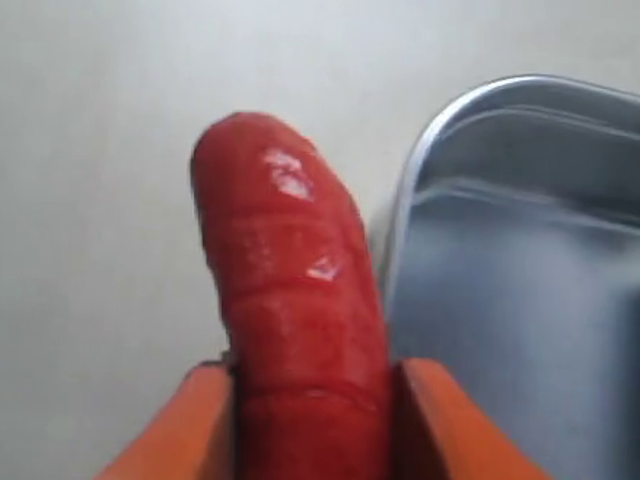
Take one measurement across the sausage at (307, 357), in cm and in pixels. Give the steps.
Real size ≈ 2.3 cm
Endpoints: (236, 364), (386, 350)
Size in pixels = √((386 − 236)² + (364 − 350)²) = 151 px
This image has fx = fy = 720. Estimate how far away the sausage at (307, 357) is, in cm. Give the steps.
Depth = focal length × real size ÷ size in pixels = 720 × 2.3 ÷ 151 = 11.0 cm
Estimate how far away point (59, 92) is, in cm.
21.8
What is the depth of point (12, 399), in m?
0.199
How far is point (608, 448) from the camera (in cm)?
23.1
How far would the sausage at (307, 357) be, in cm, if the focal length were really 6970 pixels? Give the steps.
Depth = focal length × real size ÷ size in pixels = 6970 × 2.3 ÷ 151 = 106.2 cm
